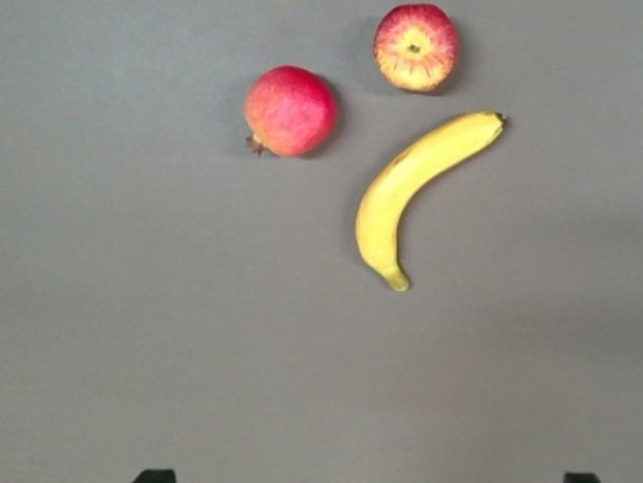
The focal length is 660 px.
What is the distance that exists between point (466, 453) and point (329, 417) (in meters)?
0.147

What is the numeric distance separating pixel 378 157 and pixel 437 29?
13.8 centimetres

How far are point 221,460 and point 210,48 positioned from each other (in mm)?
423

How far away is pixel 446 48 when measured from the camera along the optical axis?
54.2 centimetres

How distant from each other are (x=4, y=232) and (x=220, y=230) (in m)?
0.225

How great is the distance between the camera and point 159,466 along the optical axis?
728 millimetres

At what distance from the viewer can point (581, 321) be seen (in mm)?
617

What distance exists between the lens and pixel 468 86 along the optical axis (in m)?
0.603

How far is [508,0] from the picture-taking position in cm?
58.3

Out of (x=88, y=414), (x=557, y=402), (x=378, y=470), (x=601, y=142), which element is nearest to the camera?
(x=601, y=142)

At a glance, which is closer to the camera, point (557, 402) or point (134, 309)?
point (557, 402)

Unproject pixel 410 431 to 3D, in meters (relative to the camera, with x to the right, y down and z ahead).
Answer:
(0.093, 0.198, 0.669)

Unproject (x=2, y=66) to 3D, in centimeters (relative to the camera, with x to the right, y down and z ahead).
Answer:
(-30.5, -16.9, 68.2)

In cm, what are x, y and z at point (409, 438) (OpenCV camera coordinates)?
(9.2, 20.5, 67.1)

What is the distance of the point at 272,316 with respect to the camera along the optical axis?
2.217 ft

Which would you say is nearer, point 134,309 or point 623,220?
point 623,220

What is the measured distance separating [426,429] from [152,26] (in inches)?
18.85

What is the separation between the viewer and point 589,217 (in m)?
0.600

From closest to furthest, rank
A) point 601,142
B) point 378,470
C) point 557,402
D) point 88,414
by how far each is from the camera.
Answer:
point 601,142 → point 557,402 → point 378,470 → point 88,414

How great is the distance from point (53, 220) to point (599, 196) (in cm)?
54.3

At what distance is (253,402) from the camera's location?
2.281ft

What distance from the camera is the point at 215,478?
71.9 centimetres

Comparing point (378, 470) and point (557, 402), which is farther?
point (378, 470)
